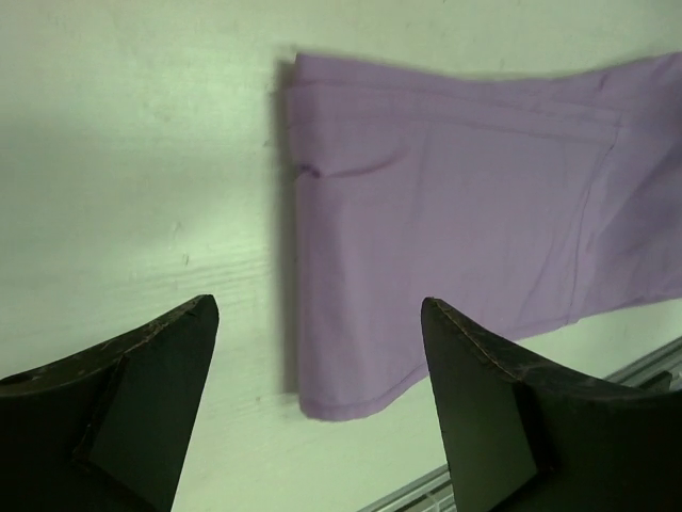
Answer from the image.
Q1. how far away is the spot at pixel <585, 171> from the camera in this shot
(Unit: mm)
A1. 360 mm

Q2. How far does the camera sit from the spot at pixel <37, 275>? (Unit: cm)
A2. 18.7 cm

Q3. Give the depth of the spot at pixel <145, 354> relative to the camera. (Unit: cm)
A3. 9.6 cm

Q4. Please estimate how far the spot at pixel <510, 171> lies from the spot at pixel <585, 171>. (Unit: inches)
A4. 3.9 in

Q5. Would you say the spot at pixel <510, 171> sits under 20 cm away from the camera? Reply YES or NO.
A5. NO

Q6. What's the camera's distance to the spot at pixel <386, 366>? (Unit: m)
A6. 0.281 m

